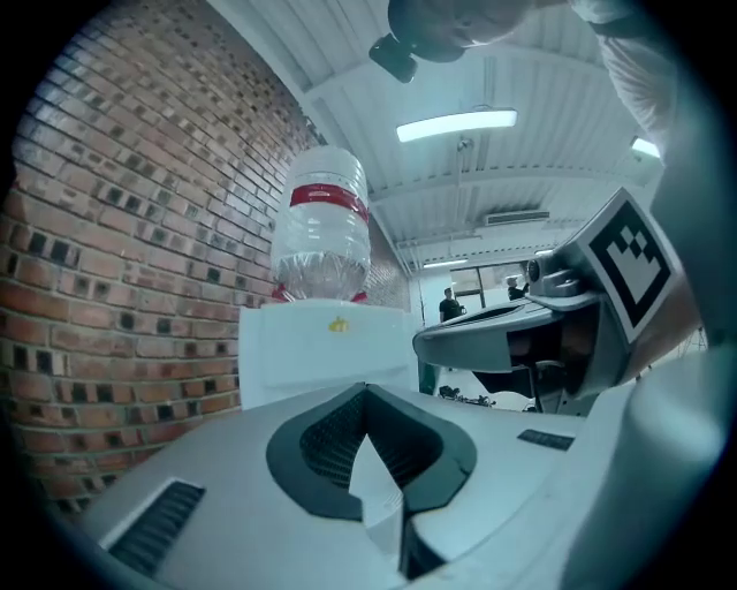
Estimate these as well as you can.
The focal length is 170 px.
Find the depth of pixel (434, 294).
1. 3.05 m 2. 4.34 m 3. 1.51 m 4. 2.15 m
2. 4.34 m

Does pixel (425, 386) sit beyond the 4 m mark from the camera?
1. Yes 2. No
2. No

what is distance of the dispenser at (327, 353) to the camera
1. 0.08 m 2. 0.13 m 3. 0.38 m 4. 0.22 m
4. 0.22 m

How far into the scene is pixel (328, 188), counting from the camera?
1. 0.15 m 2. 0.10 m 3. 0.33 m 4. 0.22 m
3. 0.33 m

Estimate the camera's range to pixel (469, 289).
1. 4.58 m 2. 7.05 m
1. 4.58 m

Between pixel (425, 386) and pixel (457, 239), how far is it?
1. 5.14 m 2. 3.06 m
2. 3.06 m

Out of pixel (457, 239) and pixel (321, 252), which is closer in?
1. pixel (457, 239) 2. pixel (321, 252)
2. pixel (321, 252)

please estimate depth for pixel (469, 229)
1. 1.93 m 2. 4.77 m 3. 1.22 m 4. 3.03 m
4. 3.03 m

